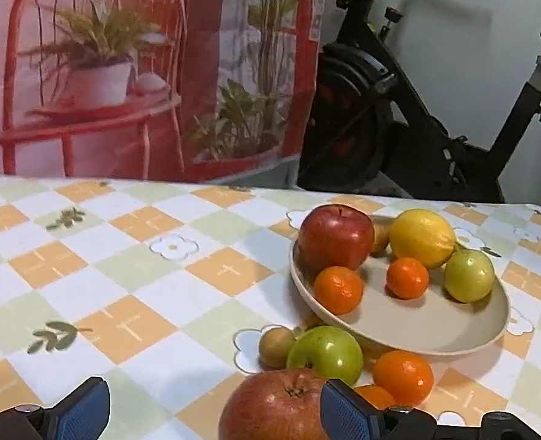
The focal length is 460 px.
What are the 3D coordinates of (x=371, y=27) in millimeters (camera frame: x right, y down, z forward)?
(321, -596, 1288)

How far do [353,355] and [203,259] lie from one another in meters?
0.175

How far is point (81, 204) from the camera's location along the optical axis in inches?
17.70

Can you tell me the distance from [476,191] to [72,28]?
1.106 metres

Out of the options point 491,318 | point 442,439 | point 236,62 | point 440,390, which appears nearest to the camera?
point 442,439

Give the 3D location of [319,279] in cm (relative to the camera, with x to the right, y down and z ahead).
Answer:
(3.7, 4.3, 33.3)

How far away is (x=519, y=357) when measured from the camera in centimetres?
32.5

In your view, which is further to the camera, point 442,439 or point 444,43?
point 444,43

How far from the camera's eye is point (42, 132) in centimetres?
78.7

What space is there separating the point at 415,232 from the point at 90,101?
708 millimetres

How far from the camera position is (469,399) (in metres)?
0.281

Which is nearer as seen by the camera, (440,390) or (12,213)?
(440,390)

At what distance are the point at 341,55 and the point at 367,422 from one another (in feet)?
4.629

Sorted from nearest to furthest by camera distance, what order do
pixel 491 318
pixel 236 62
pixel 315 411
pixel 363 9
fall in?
pixel 315 411
pixel 491 318
pixel 236 62
pixel 363 9

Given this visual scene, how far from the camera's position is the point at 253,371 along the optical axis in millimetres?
281

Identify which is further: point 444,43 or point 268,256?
point 444,43

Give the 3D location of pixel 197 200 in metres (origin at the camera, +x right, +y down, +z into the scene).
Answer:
(-0.078, -0.022, 0.487)

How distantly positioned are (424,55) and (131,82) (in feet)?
3.446

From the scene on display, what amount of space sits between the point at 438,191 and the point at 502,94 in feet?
1.361

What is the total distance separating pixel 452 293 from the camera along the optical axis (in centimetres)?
37.0

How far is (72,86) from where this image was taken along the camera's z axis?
0.796 metres

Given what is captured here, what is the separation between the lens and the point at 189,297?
1.117 ft

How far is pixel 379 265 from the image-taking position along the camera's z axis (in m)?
0.409
